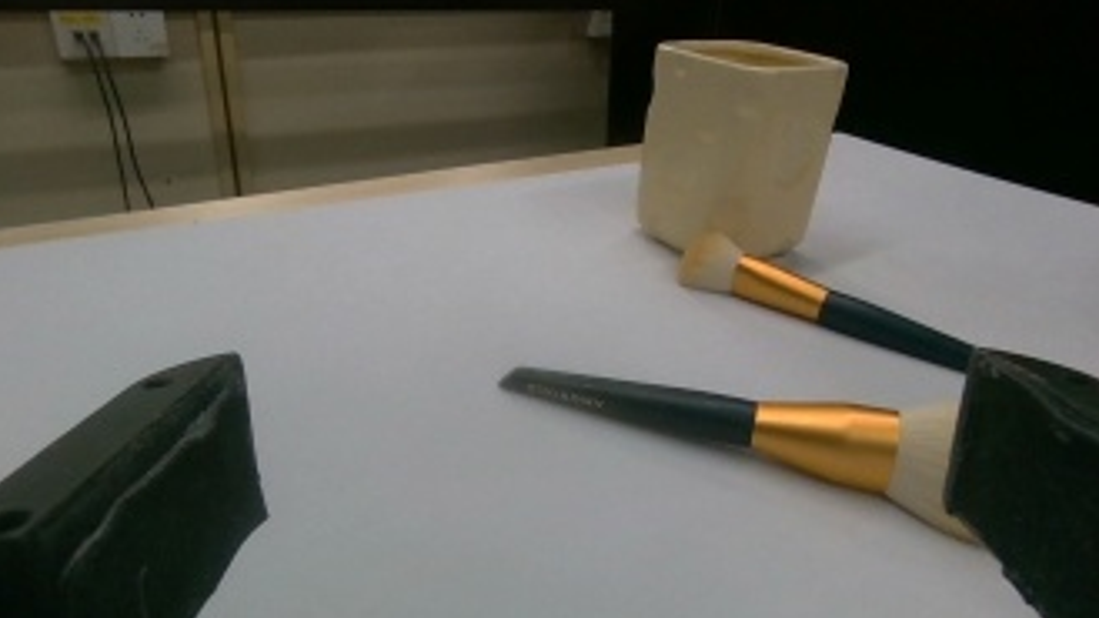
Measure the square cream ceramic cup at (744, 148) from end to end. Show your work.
True size ≈ 9.5 cm
Edges: (647, 135), (823, 160)
Size in pixels = √((823 − 647)² + (160 − 135)²) = 178 px
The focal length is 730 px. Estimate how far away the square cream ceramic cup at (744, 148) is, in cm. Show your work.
Depth = focal length × true size ÷ size in pixels = 730 × 9.5 ÷ 178 = 39.0 cm
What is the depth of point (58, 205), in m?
1.326
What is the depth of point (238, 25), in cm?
138.4
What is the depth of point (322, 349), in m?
0.309
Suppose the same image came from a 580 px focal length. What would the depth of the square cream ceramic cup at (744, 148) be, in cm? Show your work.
Depth = focal length × true size ÷ size in pixels = 580 × 9.5 ÷ 178 = 31.0 cm
